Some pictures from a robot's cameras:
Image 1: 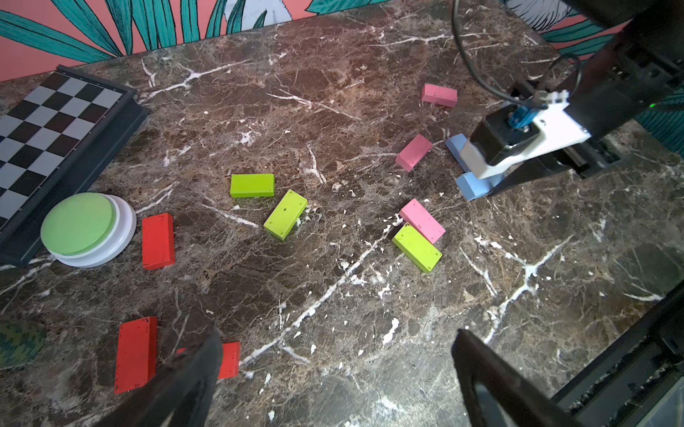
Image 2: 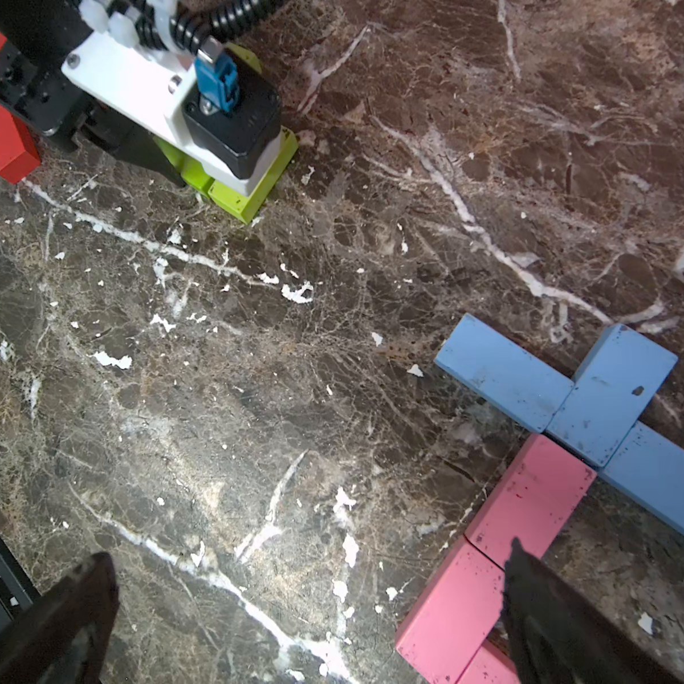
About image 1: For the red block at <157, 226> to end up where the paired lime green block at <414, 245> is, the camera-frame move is 326mm to the right, 25mm down and 18mm forward.
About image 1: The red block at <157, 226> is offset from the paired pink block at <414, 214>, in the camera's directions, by 332mm to the left, 13mm down and 38mm back.
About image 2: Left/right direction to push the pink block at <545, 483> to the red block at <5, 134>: left.
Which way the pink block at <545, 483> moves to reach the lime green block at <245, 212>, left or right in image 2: left.
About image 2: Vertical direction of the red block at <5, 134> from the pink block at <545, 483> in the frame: up
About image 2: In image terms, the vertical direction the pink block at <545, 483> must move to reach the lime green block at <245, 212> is up.
